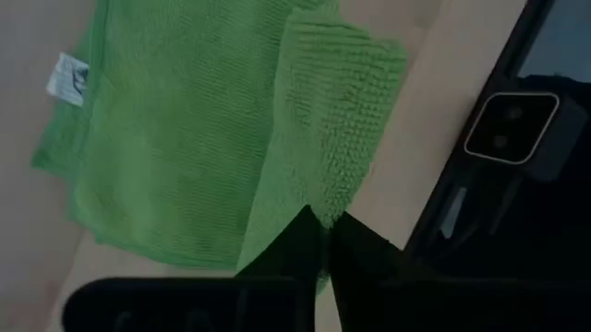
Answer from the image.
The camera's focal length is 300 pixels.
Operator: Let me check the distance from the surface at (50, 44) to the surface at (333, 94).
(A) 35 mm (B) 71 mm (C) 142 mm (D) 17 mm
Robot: (C)
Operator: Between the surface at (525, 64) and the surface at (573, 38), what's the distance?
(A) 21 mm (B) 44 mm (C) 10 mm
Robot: (B)
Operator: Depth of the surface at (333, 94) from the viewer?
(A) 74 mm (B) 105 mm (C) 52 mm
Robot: (B)
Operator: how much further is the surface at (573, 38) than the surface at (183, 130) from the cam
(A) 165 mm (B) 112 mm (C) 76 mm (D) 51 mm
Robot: (D)
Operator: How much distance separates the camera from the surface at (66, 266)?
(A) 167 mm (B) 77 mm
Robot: (A)
